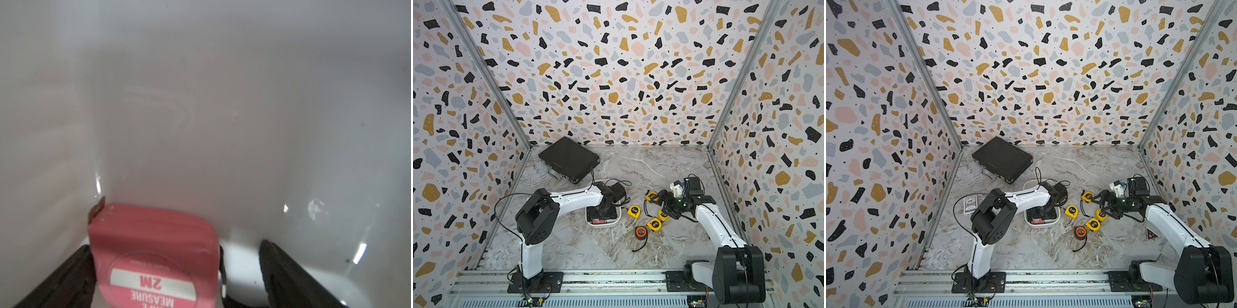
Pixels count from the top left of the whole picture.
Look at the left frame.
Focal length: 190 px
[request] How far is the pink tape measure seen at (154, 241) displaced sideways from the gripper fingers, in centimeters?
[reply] 1.0 to the left
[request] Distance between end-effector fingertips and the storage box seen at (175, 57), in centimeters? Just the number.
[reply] 8.5
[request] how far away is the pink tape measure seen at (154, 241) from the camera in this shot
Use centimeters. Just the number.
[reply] 7.9
